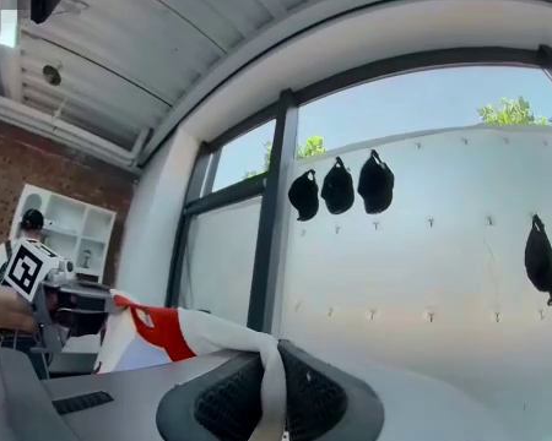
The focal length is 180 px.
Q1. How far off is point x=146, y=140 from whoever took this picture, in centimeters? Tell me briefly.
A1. Point x=146, y=140 sits 194.1 cm from the camera.

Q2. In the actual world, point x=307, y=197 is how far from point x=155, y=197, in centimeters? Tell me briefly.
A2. Taking depth into account, point x=307, y=197 and point x=155, y=197 are 114.5 cm apart.

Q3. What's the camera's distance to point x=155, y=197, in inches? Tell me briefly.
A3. The range from the camera to point x=155, y=197 is 50.8 in.

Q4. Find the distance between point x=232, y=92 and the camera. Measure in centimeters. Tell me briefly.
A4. The camera sees point x=232, y=92 at a depth of 118.1 cm.

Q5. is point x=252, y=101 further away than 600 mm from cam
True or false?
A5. True

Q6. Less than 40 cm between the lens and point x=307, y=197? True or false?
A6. False

